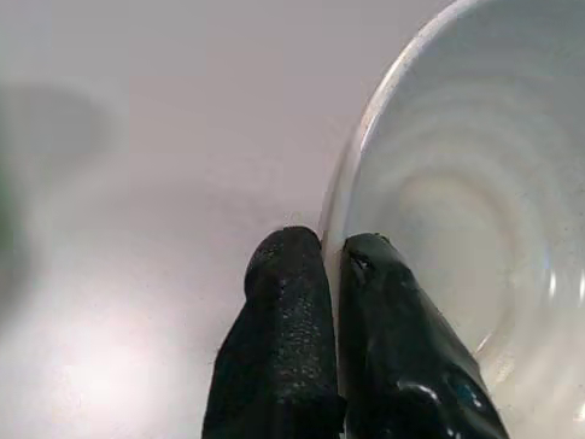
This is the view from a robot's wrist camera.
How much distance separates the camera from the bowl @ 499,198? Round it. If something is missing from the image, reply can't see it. 16 cm.
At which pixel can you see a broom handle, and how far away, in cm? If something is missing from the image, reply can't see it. can't see it
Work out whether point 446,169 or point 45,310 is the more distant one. Point 45,310.
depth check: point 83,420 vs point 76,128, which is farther Point 76,128.
